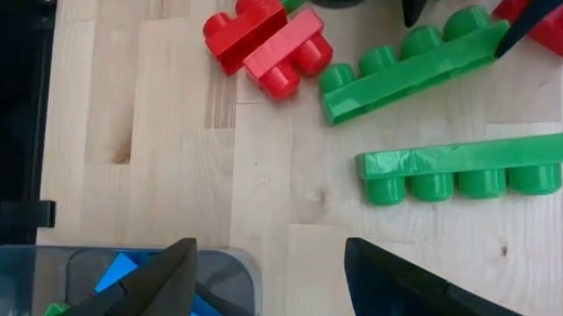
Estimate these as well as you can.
Is the green block located at (515, 162) over 0.8 inches across? Reply YES or NO.
YES
To get the green block located at (515, 162) to the horizontal middle of the wrist-camera image, which way does it need to be moved sideways?
Left
